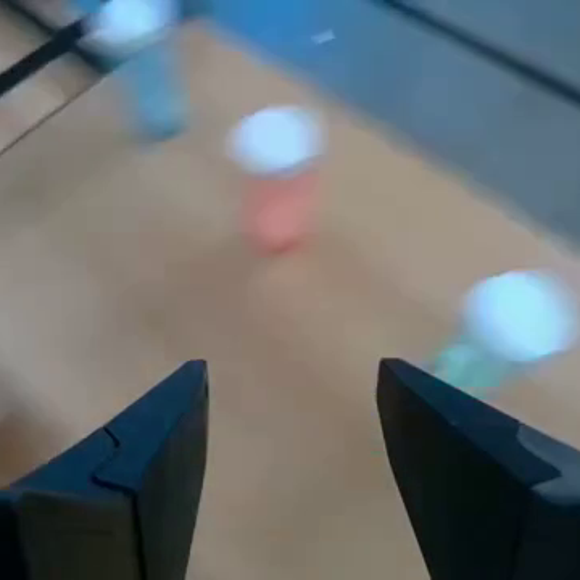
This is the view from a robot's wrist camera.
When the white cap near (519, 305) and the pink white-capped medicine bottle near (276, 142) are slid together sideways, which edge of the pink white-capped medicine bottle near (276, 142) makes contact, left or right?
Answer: Right.
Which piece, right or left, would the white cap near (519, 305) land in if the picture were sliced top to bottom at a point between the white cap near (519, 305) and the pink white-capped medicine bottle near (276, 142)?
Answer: Right.
